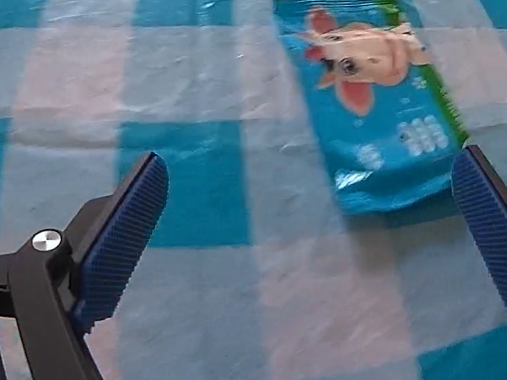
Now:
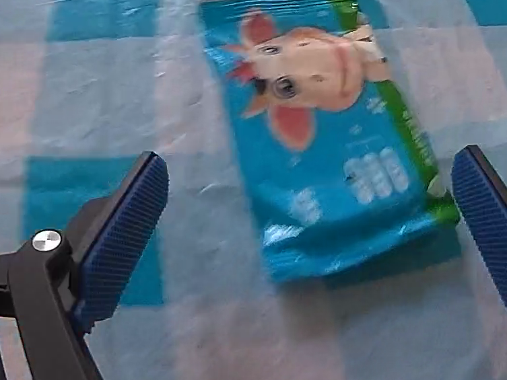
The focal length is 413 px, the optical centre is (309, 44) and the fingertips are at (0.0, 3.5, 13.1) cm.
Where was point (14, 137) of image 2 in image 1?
[106, 105]
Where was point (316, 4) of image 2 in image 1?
[366, 5]
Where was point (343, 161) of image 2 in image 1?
[396, 123]
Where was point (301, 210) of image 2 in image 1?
[367, 159]
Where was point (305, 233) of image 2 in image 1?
[370, 178]
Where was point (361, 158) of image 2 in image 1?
[410, 122]
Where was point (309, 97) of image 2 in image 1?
[367, 75]
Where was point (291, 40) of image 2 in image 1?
[349, 31]
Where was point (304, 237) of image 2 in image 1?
[369, 182]
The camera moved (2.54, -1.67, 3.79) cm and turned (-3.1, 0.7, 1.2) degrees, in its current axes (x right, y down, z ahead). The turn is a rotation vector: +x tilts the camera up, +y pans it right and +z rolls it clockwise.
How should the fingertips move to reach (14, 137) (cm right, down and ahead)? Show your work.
Match in image 1: (106, 105)
Lens distortion: too large to triangulate
Depth by eye ≈ 13.2 cm
Right of the camera ≈ -11.9 cm
Down from the camera ≈ 3.8 cm
Offset = (right, down, depth) - fingertips = (-11.9, 3.8, 13.2) - (0.0, 3.5, 13.1) = (-11.9, 0.3, 0.1) cm
If I closed now, would that point be between the fingertips? no
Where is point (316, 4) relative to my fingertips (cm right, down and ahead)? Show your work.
Match in image 1: (366, 5)
Lens distortion: small
Corrected for the turn = (366, 5) rotated by (3.1, -0.7, -1.2) degrees = (360, -19)
Parallax in x = 360 - 316 = 44 px
Pixels from centre = 360 - 309 = 51 px
Depth = (focal length × move right - pixels from centre × move ahead) / parallax = (413 × 2.54 - 51 × 3.79) / 44 = (1049.02 - 193.29) / 44 = 855.73 / 44 = 19.4 cm
Right of the camera = (x - centre x) × depth / focal length = (316 - 309) × 19.4 / 413 = 0.3 cm
Down from the camera = (y - centre y) × depth / focal length = (4 - 44) × 19.4 / 413 = -1.9 cm
Offset = (right, down, depth) - fingertips = (0.3, -1.9, 19.4) - (0.0, 3.5, 13.1) = (0.3, -5.4, 6.3) cm
If I closed now, would that point be between the fingertips? no
